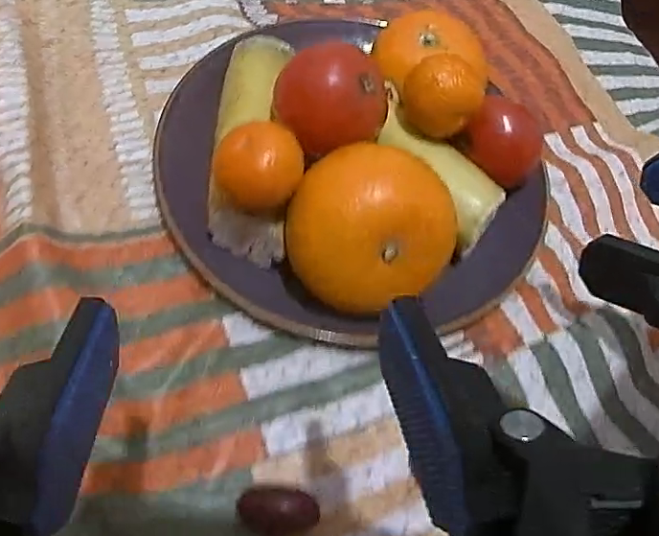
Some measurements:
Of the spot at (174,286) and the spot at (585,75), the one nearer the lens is the spot at (174,286).
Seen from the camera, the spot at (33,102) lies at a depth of 24.3 centimetres.
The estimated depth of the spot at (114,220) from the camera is 24.6 centimetres.
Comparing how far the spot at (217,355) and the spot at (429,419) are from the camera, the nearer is the spot at (429,419).
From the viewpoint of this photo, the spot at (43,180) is 23.1 centimetres away.
